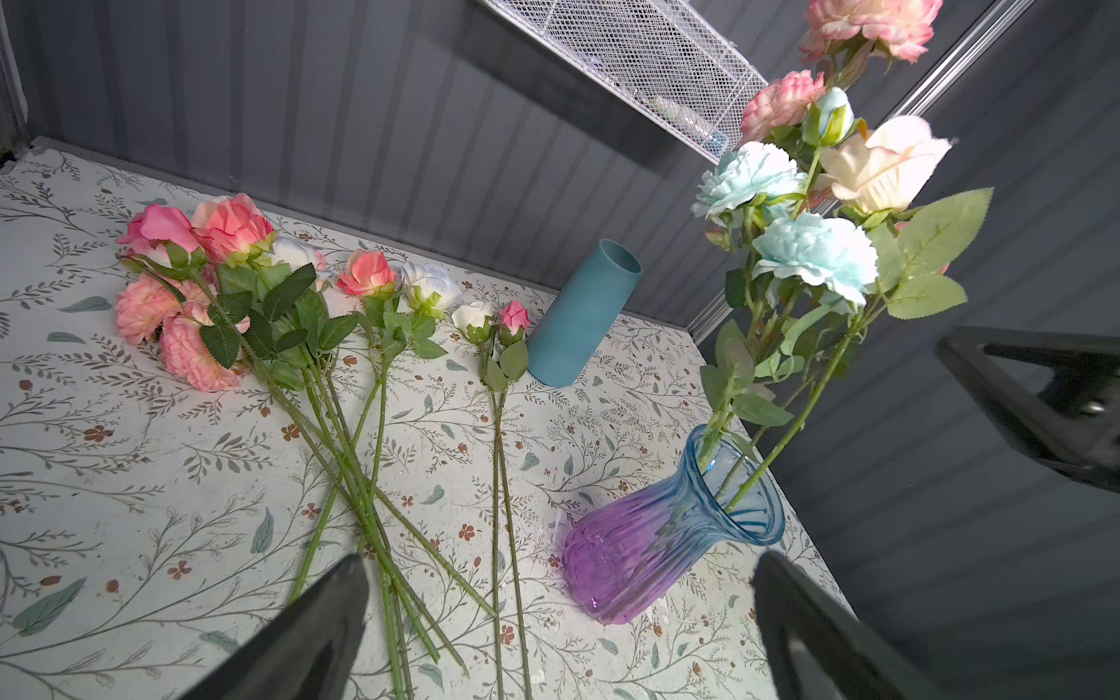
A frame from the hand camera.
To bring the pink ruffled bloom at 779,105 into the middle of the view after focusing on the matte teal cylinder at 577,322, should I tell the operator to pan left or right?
Right.
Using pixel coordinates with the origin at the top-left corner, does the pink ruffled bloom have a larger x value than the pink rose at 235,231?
Yes.
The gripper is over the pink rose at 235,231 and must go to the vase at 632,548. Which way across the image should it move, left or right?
Right.
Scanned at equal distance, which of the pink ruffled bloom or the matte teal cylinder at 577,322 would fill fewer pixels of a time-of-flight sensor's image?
The pink ruffled bloom.
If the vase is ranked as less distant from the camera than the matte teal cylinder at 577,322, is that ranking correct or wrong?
Correct.
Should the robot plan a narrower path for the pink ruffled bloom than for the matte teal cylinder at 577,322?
Yes.
